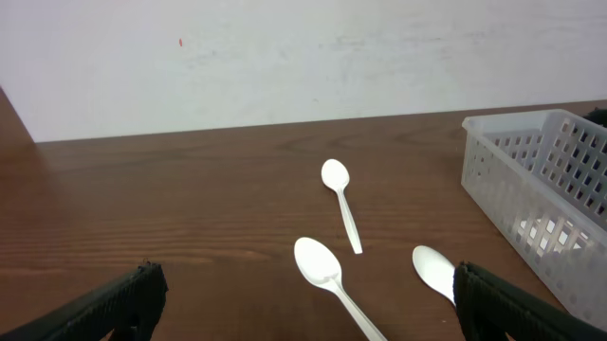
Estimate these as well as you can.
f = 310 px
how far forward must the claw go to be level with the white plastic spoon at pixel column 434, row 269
~0.147 m
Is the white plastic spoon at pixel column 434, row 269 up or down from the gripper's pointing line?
down
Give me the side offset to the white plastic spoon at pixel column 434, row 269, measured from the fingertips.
right: 0.122 m
